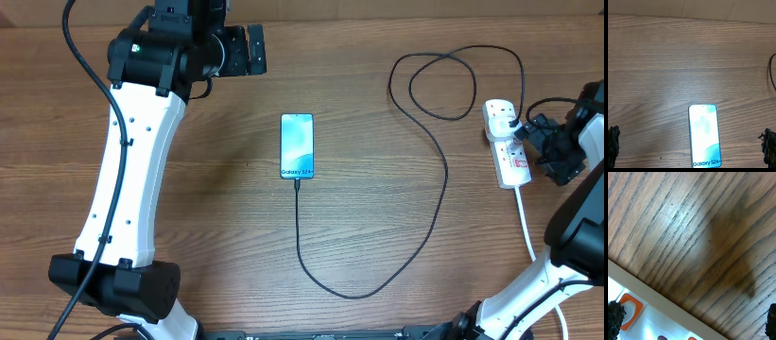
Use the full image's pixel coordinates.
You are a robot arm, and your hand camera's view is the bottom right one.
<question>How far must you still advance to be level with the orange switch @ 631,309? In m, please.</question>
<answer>0.005 metres.</answer>
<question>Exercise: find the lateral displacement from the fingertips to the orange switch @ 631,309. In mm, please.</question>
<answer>43 millimetres to the left.</answer>
